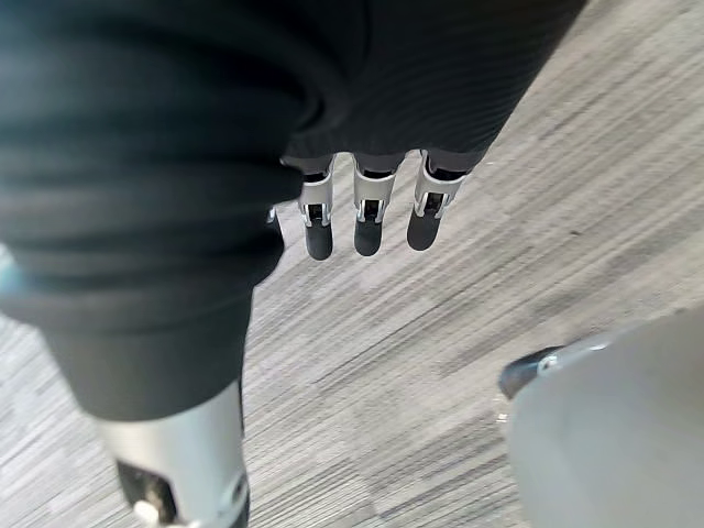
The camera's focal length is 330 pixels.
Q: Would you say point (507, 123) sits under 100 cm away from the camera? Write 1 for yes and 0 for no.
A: 1
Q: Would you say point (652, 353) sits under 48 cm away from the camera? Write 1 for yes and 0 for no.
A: 1
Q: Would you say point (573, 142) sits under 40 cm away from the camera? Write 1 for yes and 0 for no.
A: 0
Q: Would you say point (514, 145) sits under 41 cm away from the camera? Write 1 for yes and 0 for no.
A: 0
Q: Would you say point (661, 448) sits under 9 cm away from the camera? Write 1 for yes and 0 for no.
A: 0
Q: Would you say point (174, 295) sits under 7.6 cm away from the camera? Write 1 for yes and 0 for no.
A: 1
